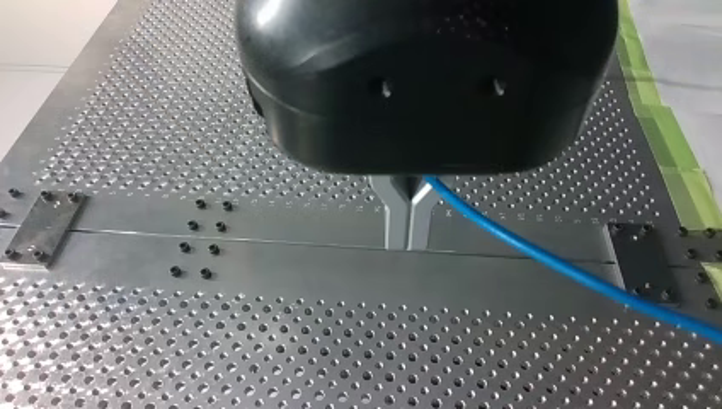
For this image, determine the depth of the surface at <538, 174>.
Around 614 millimetres
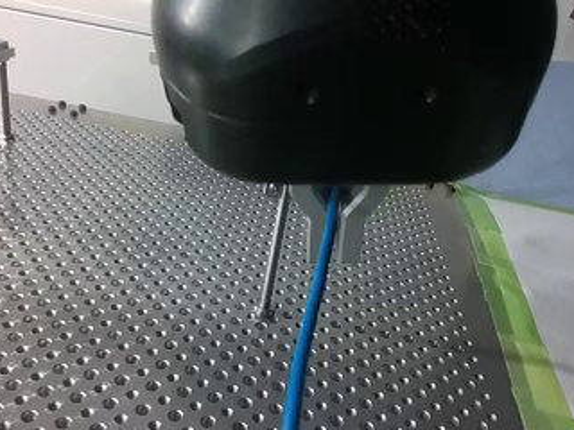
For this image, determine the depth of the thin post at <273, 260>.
Around 413 millimetres
